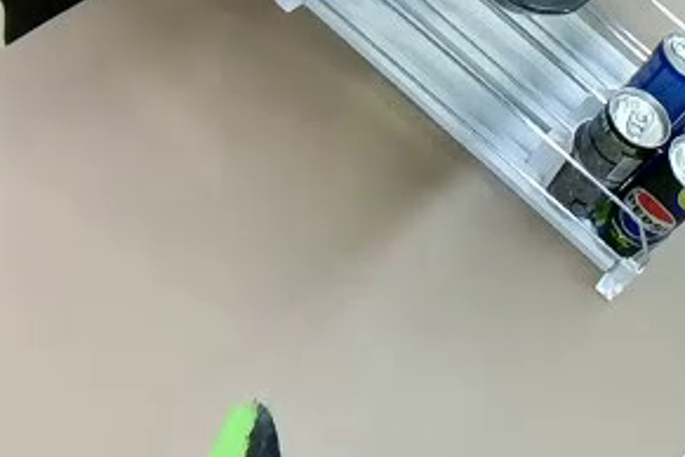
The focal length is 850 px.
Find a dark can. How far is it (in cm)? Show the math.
Location: (627, 133)
Endpoints: (583, 126), (629, 173)
Apparent span = √((629 − 583)² + (173 − 126)²) = 66 px
Physical span ≈ 5.0 cm
Depth = focal length × physical span / apparent span = 850 × 5.0 / 66 = 64.4 cm
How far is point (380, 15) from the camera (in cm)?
73.6
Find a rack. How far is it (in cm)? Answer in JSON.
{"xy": [507, 78], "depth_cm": 75.1}
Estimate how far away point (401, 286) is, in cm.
61.7
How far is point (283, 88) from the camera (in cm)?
66.8
